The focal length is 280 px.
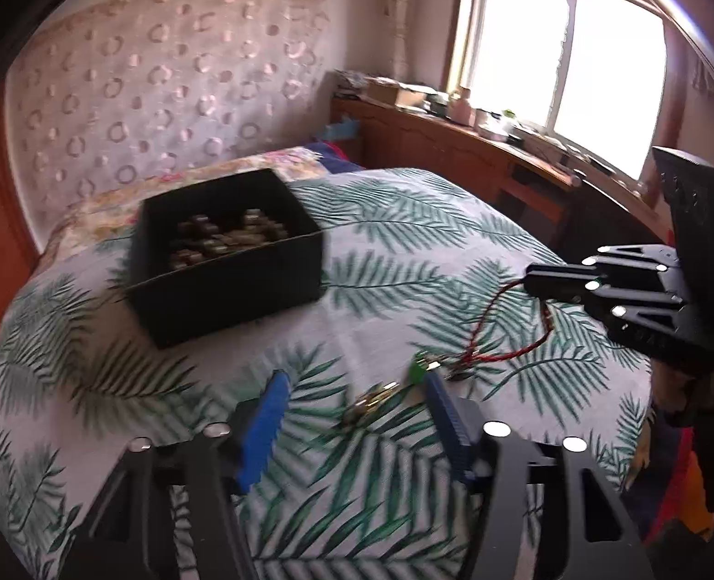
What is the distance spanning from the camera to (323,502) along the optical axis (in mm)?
106

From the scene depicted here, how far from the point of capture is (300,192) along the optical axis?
0.330m

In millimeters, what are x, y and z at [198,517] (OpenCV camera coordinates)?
(-34, 48, 38)

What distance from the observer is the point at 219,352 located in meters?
0.160

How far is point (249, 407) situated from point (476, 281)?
218 mm

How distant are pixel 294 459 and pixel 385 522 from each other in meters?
0.056

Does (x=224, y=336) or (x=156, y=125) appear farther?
(x=156, y=125)

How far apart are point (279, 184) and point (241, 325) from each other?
124mm

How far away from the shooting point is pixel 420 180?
404 millimetres

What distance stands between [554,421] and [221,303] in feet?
0.766

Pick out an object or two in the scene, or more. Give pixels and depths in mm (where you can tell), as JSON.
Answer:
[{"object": "red cord necklace", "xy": [510, 356]}, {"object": "wooden counter", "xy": [473, 146], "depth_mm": 1172}, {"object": "black box", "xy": [229, 255], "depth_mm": 140}]

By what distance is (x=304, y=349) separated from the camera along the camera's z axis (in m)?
0.171

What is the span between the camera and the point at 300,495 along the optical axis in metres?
0.107

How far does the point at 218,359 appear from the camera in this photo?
0.156 meters

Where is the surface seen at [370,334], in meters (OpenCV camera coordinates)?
(0.009, 0.029, 0.185)

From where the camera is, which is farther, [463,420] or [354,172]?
[354,172]

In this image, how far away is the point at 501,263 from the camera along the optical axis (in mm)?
269

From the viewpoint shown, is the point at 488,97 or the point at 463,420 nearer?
the point at 463,420
